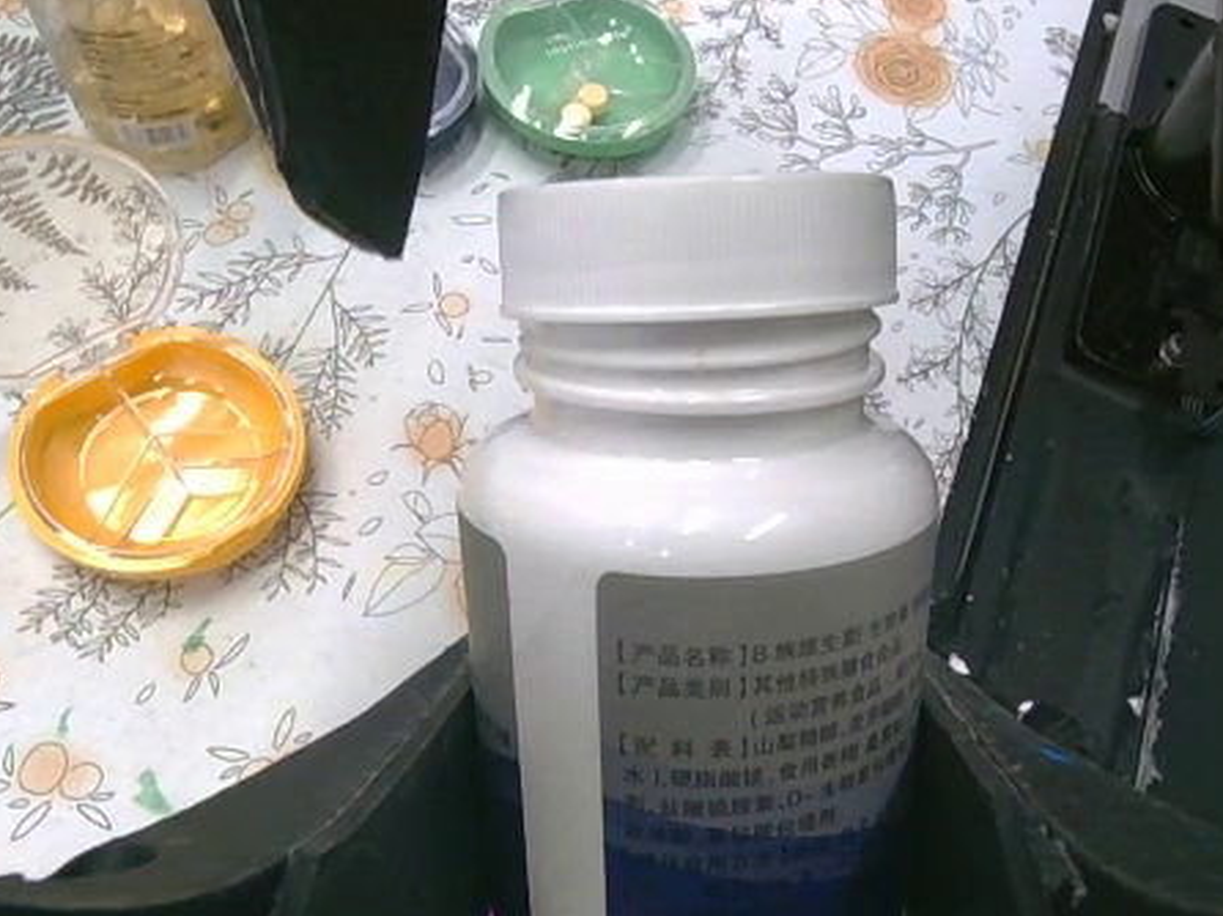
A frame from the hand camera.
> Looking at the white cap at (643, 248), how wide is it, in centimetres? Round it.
1 centimetre
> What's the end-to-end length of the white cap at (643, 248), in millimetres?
36 millimetres
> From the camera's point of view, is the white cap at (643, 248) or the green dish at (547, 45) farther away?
The green dish
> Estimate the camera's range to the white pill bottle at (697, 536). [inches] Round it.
4 inches
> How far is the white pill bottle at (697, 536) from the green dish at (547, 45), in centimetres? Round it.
34 centimetres
